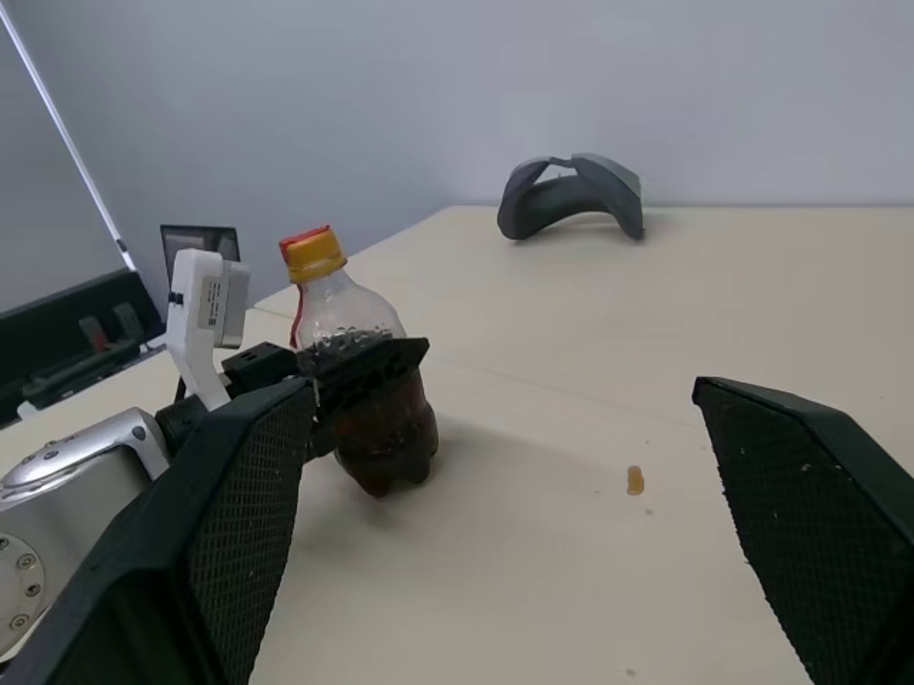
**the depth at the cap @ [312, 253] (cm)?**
27.7 cm

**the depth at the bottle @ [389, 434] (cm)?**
31.2 cm

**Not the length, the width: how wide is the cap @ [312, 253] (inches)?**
1.1 in

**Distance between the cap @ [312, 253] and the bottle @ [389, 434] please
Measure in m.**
0.107 m

